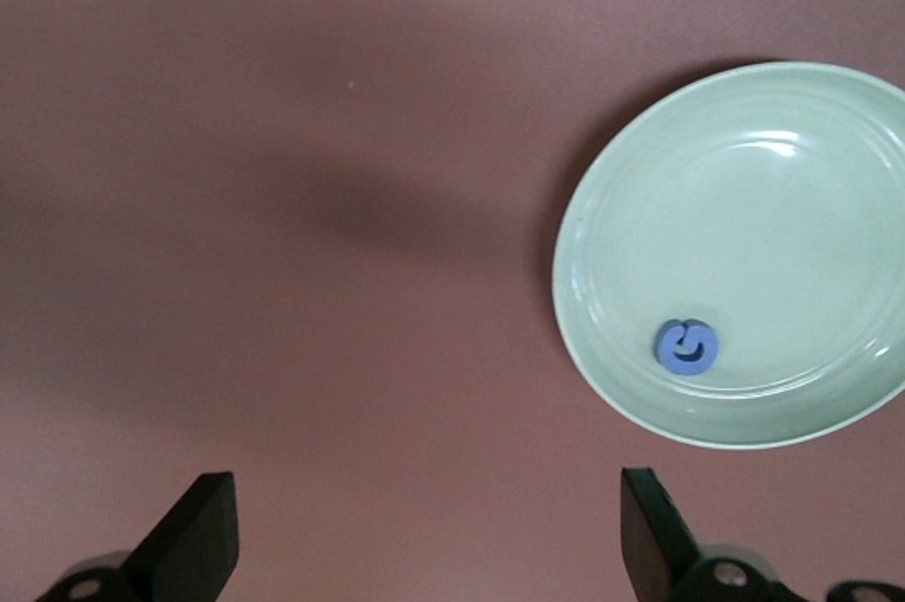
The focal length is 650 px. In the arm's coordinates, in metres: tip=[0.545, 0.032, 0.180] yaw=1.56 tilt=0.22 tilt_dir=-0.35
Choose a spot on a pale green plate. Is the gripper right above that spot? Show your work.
Pale green plate: pixel (788, 205)
Spot straight below the gripper: (473, 244)
Gap right in the picture ≈ 0.155 m
Gap up in the picture ≈ 0.024 m
Picture right, in the arm's axes = (cos(yaw), sin(yaw)) = (cos(1.56), sin(1.56)) = (0.011, 1.000)
Picture up, in the arm's axes = (-sin(yaw), cos(yaw)) = (-1.000, 0.011)
Move = gap right × picture right + gap up × picture up = 0.155 × (0.011, 1.000) + 0.024 × (-1.000, 0.011) = (-0.022, 0.155) m
Target = tip + move = (0.545, 0.032) + (-0.022, 0.155) = (0.523, 0.187) m
Length of the move = √((-0.022)² + 0.155²) = 0.157 m
Lined up (within 0.02 m)? 0.157 ≥ 0.02, so no
